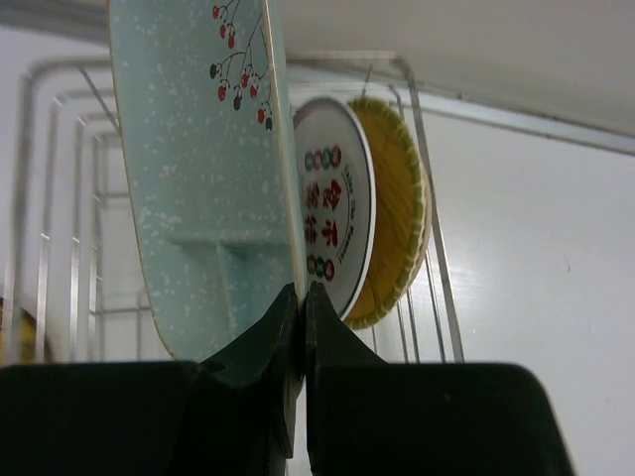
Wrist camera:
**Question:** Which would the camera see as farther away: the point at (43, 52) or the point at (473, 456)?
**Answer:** point at (43, 52)

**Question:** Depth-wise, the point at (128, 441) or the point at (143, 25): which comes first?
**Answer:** point at (128, 441)

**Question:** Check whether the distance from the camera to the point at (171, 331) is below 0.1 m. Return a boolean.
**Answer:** False

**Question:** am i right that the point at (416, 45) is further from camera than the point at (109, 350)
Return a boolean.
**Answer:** True

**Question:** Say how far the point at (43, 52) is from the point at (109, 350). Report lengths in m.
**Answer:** 0.321

